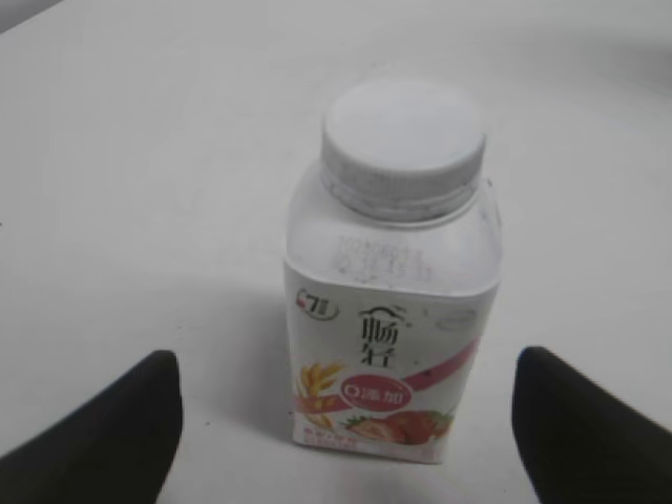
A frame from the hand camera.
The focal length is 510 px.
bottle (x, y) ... (x=391, y=336)
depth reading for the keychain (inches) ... no keychain in this image
